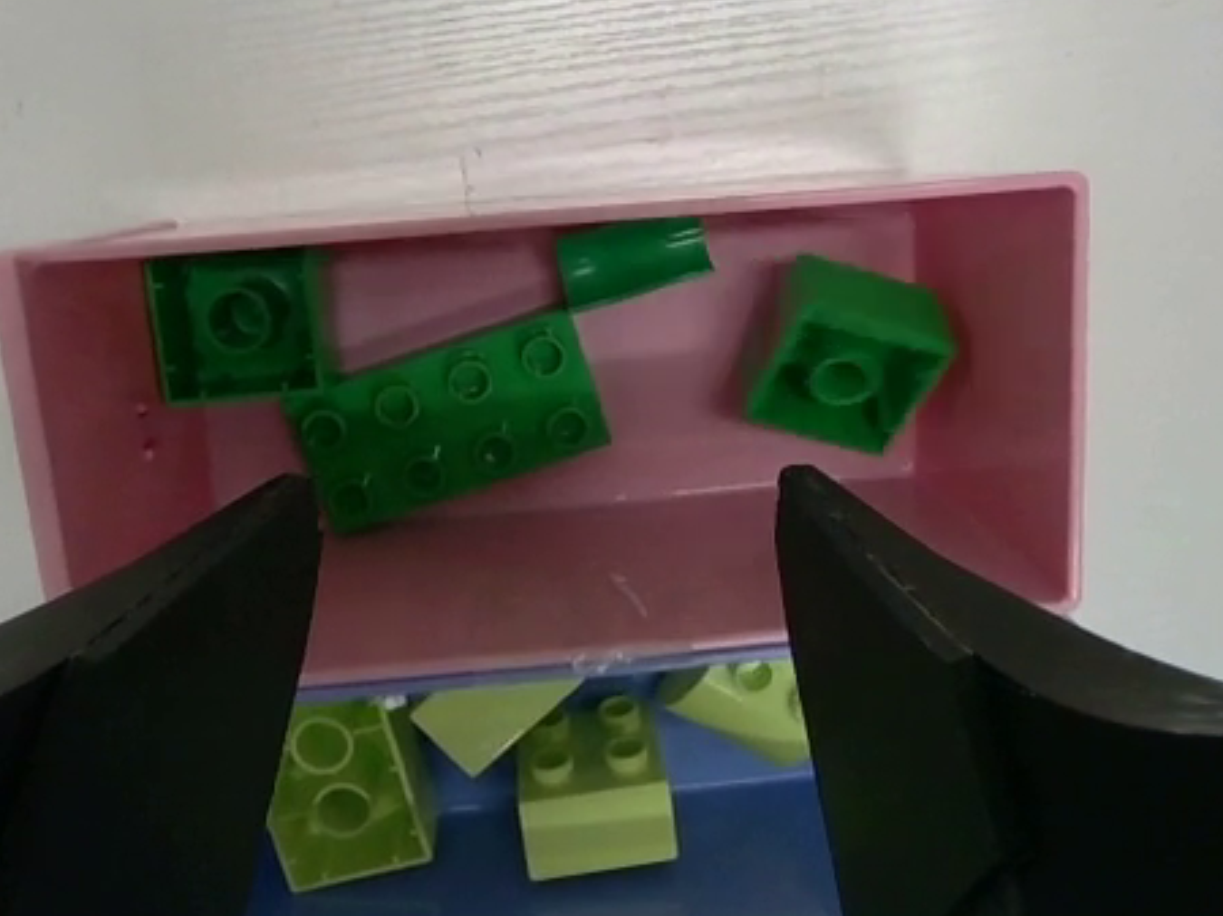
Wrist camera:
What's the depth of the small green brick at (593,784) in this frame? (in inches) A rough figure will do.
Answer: 9
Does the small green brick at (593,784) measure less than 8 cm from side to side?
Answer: Yes.
